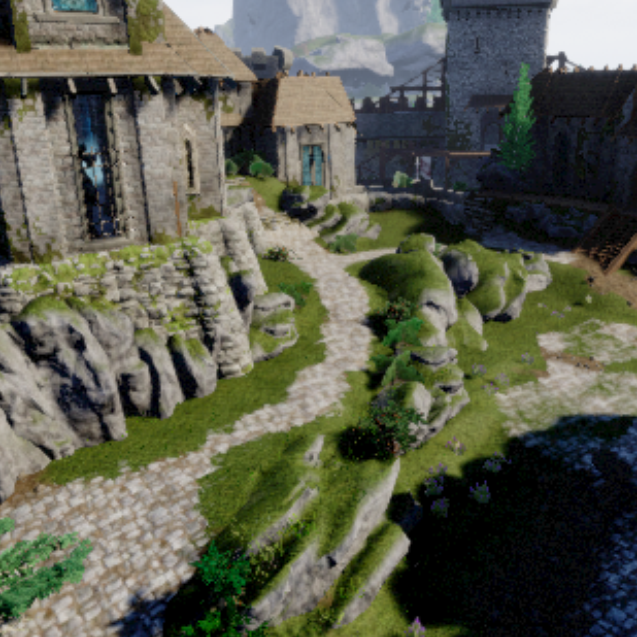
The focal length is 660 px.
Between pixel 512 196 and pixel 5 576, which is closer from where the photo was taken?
pixel 5 576

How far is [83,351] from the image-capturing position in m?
20.4

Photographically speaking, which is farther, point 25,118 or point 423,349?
point 423,349

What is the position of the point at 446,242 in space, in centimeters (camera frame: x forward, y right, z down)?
(4508, 894, -533)

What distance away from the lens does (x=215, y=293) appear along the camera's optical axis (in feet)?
79.4

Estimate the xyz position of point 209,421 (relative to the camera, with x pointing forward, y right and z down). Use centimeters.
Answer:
(2193, -352, 334)

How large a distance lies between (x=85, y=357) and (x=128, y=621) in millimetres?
8213

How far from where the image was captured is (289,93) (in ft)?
152

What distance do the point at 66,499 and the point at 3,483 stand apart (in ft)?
5.79

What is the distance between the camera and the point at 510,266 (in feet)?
124

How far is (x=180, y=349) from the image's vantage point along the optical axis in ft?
76.1

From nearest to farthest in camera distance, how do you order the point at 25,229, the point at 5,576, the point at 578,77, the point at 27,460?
the point at 5,576
the point at 27,460
the point at 25,229
the point at 578,77

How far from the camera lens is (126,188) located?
22483mm

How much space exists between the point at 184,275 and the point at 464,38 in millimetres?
54268

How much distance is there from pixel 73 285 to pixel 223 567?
441 inches

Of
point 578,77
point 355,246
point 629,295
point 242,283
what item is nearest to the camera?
point 242,283

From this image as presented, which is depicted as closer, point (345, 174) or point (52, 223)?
point (52, 223)

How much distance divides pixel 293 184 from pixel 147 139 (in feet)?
83.8

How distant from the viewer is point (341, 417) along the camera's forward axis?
22299 mm

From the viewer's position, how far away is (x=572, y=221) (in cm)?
4330

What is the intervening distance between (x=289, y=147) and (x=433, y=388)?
2677 centimetres

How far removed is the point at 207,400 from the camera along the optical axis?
23210 millimetres

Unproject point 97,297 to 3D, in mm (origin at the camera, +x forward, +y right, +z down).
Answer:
(22273, -7272, -725)
